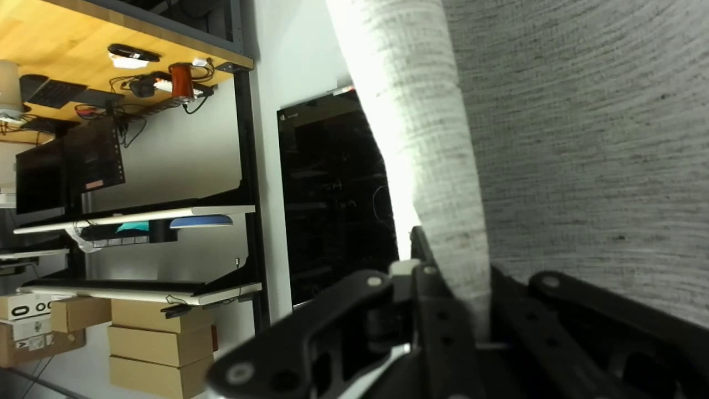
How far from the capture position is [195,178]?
6.799 feet

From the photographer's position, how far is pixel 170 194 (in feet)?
7.153

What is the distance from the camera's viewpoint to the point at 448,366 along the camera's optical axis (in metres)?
0.080

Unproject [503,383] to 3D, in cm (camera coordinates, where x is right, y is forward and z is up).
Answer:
(3.1, 8.5, -3.8)

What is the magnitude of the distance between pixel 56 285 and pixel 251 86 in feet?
4.503

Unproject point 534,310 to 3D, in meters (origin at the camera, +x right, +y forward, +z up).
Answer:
(0.044, 0.100, -0.027)

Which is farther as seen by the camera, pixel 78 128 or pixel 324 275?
pixel 78 128

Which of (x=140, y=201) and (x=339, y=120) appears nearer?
(x=339, y=120)

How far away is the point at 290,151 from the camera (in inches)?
69.76

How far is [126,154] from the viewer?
2.438 metres

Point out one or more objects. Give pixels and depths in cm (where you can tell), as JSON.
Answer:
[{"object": "fabric", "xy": [432, 139]}, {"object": "wooden desk", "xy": [167, 33], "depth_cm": 156.0}, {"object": "dark screen", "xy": [332, 194], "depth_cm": 163.1}]

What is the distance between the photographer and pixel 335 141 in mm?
1627

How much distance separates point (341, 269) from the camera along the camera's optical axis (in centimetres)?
160.3

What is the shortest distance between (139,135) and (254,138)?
0.914 meters

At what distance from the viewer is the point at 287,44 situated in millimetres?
1844

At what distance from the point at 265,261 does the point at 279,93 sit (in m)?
0.763

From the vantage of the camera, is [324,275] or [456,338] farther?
[324,275]

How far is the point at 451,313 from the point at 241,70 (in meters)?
2.008
